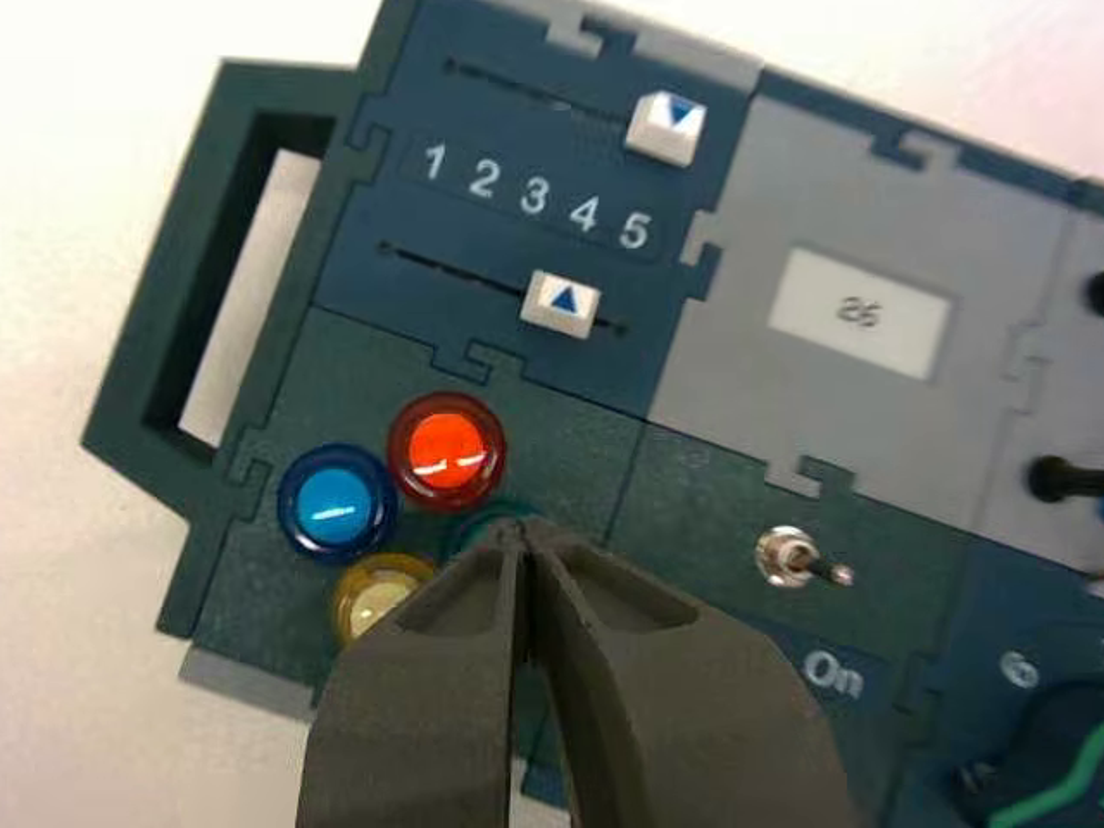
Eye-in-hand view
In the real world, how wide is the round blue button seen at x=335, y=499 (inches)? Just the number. 0.8
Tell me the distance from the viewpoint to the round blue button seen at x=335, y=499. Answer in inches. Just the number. 7.8
